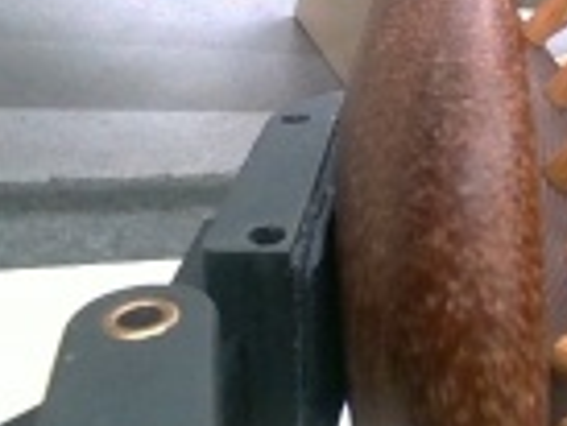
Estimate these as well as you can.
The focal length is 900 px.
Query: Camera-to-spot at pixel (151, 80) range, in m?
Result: 1.751
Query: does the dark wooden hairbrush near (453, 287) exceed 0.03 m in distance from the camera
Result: yep
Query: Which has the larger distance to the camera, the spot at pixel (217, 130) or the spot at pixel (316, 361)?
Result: spot at pixel (217, 130)
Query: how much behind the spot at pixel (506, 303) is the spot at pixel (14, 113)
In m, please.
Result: 1.505
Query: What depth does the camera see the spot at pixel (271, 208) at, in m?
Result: 0.086
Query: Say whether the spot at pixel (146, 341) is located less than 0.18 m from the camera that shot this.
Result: yep
